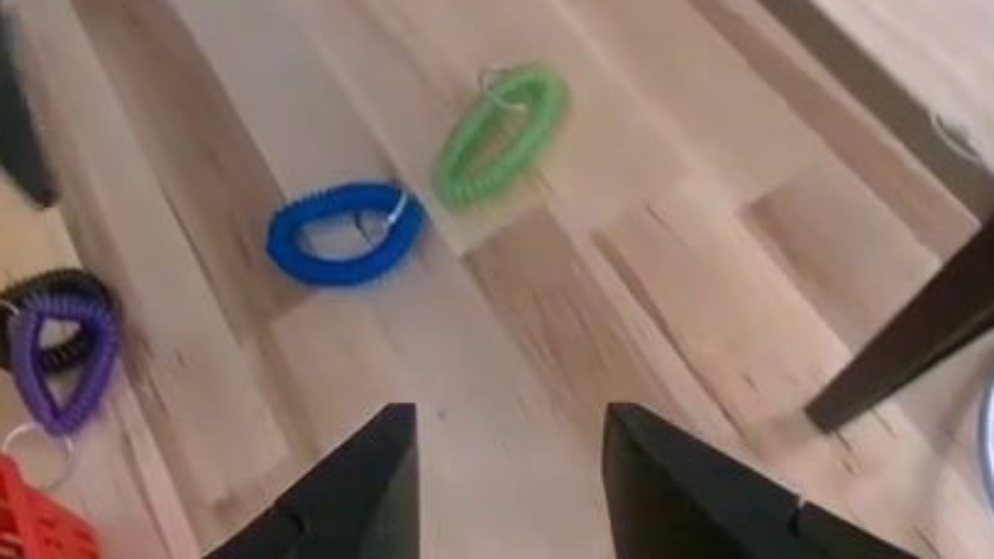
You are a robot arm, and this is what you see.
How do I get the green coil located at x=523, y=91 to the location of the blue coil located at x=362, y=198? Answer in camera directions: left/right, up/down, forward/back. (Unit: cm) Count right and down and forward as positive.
(-6.3, +4.4, -0.9)
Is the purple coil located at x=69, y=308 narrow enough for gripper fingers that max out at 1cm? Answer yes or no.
No
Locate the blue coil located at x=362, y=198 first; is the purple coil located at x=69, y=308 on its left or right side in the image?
left
